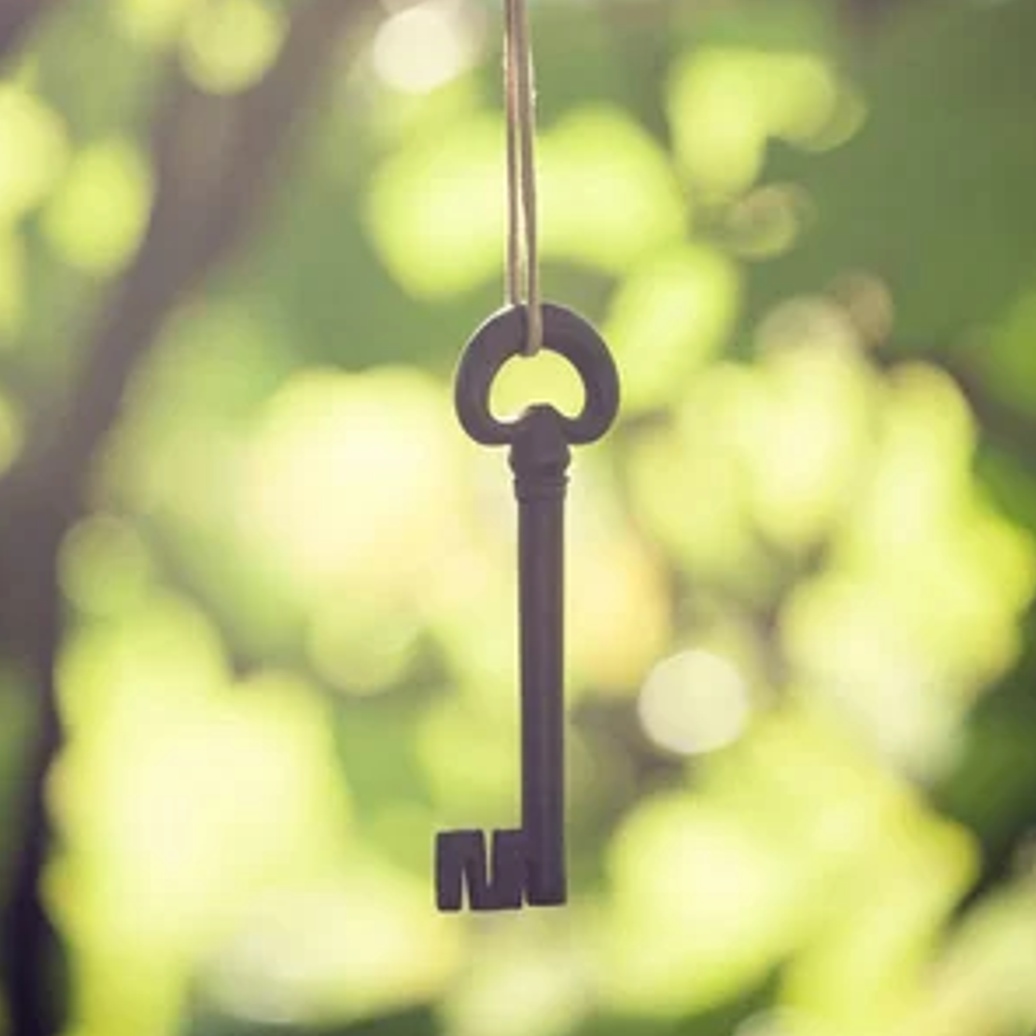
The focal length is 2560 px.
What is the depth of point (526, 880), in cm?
37.9
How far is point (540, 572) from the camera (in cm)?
37.8
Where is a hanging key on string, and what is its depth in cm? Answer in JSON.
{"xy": [526, 309], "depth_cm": 37.7}
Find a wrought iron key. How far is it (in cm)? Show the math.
Pixel: (540, 607)
Edge pixels: (512, 908), (547, 306)
Span in the image = sqrt((547 - 512)^2 + (908 - 306)^2) = 603 px
Physical span ≈ 8.9 cm
Distance from the camera = focal length * physical span / span in the image = 2560 * 8.9 / 603 = 37.8 cm
